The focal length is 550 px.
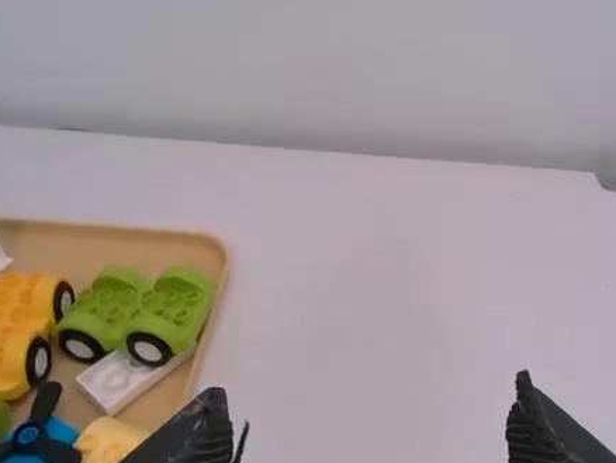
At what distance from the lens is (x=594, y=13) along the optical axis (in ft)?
1.488

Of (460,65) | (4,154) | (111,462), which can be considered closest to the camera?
(111,462)

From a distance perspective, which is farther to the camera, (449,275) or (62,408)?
(449,275)

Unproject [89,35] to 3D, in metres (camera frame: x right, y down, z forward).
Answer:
(-0.203, -0.183, 0.529)

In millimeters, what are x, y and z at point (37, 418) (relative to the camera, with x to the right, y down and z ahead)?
(-140, 97, 301)

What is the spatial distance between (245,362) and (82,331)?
9.9 centimetres

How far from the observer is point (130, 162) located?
1.756ft

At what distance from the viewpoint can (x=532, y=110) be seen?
0.521 metres

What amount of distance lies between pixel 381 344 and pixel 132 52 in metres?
0.366

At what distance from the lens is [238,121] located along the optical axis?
570 mm

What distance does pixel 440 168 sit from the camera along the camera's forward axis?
20.94 inches

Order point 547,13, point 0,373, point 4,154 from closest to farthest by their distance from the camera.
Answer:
point 0,373 < point 547,13 < point 4,154

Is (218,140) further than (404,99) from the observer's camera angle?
Yes

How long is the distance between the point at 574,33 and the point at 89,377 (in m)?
0.471

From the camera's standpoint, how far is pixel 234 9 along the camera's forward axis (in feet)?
1.623

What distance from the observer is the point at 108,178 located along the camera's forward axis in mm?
514

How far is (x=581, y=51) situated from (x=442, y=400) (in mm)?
348

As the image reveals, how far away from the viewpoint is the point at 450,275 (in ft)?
1.371

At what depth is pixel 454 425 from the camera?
32.2 cm

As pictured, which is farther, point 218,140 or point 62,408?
point 218,140

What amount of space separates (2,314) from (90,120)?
0.286 metres

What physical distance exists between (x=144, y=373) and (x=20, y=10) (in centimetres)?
37.4

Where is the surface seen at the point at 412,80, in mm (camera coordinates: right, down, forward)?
(101, -145, 518)
